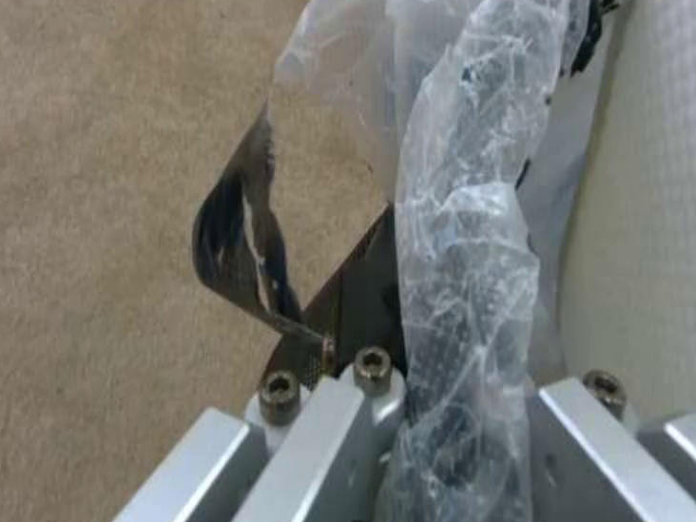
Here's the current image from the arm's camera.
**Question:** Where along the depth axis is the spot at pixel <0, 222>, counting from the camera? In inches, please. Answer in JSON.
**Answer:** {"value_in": 18.4}

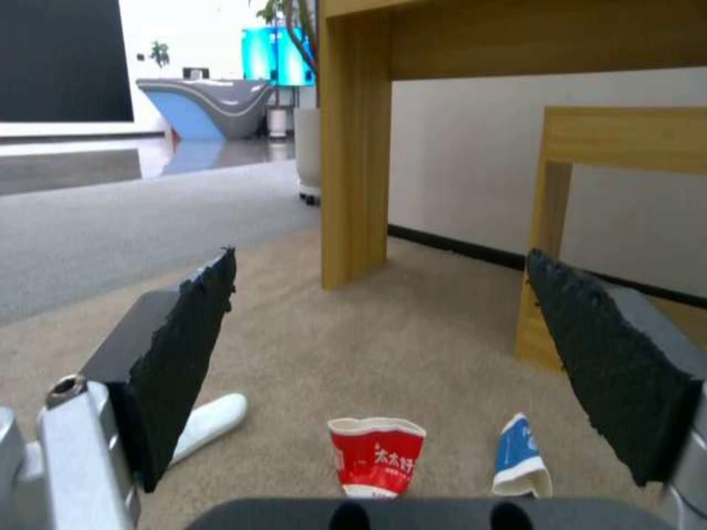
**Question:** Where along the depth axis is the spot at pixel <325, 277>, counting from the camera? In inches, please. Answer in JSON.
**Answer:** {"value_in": 50.7}

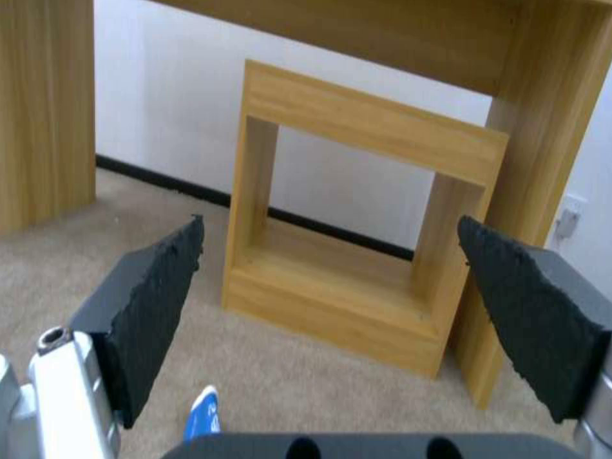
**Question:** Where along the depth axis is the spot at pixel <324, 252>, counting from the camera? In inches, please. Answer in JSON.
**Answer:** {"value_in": 40.5}

